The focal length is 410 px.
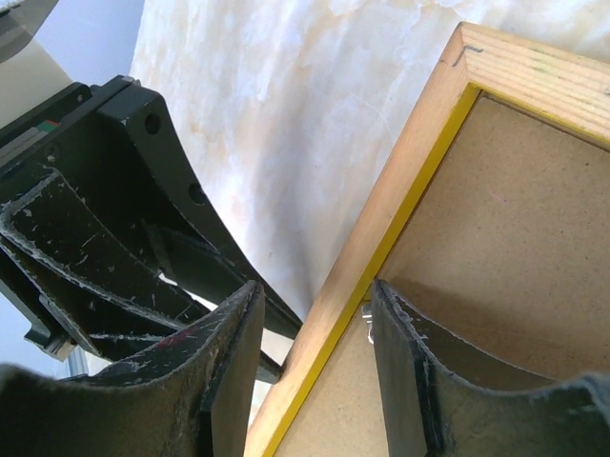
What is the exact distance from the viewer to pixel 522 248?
0.112 meters

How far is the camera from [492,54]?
11.2cm

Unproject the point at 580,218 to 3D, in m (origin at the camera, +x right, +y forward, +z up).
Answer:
(0.070, 0.100, 0.003)

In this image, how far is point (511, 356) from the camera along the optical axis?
4.44 inches

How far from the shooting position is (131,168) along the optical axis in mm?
155

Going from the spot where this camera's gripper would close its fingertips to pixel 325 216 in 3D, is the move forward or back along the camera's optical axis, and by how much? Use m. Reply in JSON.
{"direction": "forward", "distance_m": 0.045}

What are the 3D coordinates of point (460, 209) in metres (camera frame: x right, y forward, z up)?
(0.049, 0.127, 0.006)

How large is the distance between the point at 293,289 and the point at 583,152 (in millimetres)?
144

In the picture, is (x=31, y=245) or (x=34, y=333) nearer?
(x=31, y=245)

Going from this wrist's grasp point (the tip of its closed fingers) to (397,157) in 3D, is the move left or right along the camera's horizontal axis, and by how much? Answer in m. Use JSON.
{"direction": "right", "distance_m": 0.027}

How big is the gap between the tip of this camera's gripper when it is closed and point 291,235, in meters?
0.070

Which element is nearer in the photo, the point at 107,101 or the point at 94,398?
the point at 94,398

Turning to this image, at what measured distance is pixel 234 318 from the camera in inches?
4.25

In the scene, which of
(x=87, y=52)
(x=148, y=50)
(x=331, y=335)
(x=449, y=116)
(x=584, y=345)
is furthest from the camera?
(x=87, y=52)

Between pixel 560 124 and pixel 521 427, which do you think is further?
pixel 560 124

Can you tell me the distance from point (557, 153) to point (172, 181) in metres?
0.128

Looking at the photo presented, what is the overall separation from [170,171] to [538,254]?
0.416 ft

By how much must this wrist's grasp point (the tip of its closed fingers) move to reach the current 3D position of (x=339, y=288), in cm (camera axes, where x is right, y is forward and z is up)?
(0.9, 0.7, -0.1)

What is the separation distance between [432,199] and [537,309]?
4.7 cm

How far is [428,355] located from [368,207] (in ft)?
0.240

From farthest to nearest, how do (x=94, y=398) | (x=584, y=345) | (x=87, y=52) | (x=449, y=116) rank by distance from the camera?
(x=87, y=52), (x=449, y=116), (x=584, y=345), (x=94, y=398)

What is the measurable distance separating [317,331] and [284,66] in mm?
151

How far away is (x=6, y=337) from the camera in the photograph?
0.664 metres

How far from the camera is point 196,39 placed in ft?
1.125

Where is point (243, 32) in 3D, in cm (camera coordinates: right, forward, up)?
(-4.1, 27.7, 13.1)

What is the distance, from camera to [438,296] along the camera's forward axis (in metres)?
0.132

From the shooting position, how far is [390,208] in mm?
139
